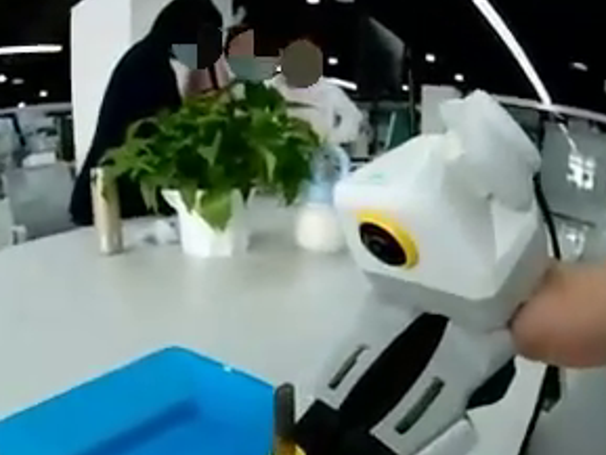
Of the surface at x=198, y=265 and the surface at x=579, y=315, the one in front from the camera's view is the surface at x=579, y=315.
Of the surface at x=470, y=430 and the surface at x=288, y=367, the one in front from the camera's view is the surface at x=470, y=430.
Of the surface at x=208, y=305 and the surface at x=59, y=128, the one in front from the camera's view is the surface at x=208, y=305.
